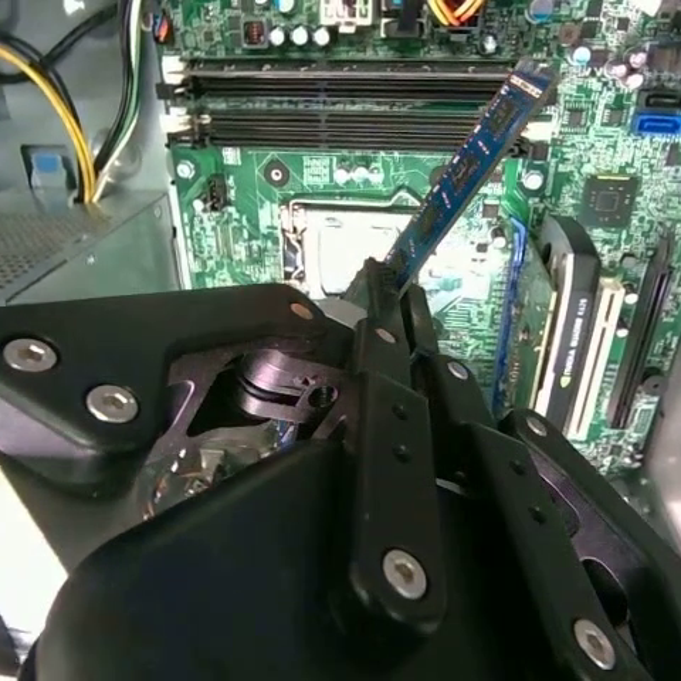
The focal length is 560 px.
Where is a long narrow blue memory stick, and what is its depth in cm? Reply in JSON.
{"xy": [473, 159], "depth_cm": 15.2}
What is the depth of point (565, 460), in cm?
11.5
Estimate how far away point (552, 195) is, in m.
0.245
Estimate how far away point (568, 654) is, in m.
0.064
